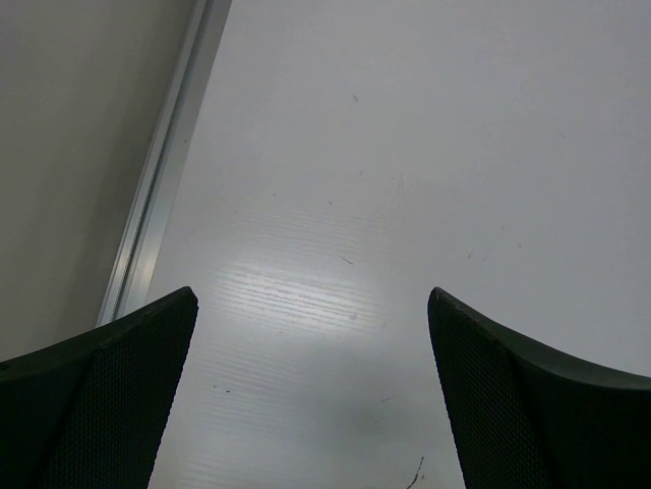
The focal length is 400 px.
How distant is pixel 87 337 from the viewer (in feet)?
0.32

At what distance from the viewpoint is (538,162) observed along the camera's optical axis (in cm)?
39.4

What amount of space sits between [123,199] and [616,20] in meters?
0.56

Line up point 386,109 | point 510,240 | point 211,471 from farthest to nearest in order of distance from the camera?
point 386,109
point 510,240
point 211,471

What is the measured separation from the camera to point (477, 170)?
1.286 feet

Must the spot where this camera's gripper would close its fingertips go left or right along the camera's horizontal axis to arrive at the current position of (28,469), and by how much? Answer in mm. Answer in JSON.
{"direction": "left", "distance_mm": 45}

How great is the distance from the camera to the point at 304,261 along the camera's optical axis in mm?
372

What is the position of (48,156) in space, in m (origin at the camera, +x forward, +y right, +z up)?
(0.364, -0.255, 0.085)

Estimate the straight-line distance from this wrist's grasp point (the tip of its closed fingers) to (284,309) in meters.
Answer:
0.22

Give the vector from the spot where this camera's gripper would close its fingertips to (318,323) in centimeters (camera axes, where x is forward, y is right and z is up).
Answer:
(21.0, 0.0, -5.1)

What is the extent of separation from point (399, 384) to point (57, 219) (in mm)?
350

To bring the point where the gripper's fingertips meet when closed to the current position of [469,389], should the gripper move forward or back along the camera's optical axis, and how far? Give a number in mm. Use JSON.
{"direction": "back", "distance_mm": 45}

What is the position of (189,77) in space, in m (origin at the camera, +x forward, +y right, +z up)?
(0.420, -0.144, 0.180)

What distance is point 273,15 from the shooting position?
0.43 metres

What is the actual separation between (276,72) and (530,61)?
0.27m

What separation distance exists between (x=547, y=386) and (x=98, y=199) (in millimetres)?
430

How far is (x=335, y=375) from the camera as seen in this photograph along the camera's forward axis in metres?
0.35

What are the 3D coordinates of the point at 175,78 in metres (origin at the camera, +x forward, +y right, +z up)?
(0.424, -0.160, 0.181)

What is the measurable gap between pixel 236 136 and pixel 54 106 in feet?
0.54

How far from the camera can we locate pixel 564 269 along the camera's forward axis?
0.37m

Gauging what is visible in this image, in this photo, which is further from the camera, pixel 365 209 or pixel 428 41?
pixel 428 41

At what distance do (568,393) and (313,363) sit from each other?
0.998ft

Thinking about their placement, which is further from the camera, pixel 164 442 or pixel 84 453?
pixel 164 442

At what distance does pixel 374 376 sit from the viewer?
350 millimetres

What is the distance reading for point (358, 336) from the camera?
0.36 m

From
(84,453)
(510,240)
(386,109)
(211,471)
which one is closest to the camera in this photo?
(84,453)

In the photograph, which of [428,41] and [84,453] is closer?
[84,453]
